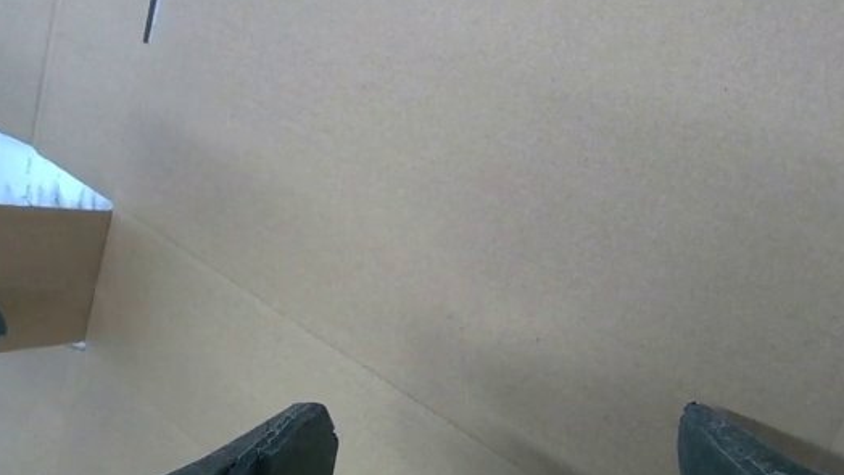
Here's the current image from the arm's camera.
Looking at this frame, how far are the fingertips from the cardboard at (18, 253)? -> About 201 mm
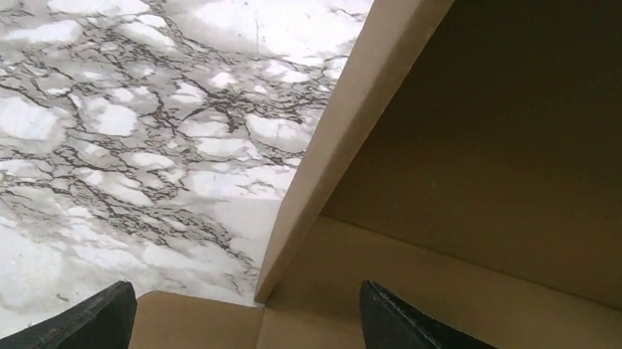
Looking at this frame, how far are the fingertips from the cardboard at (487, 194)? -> About 115 mm
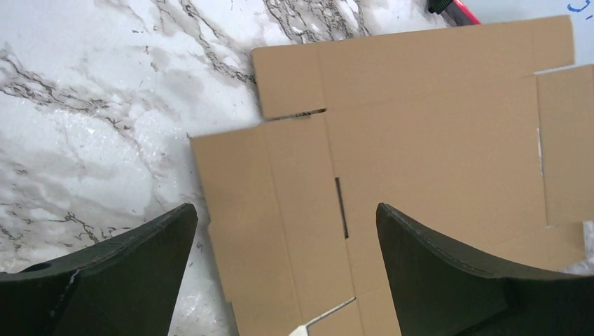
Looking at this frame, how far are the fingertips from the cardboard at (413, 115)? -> About 195 mm
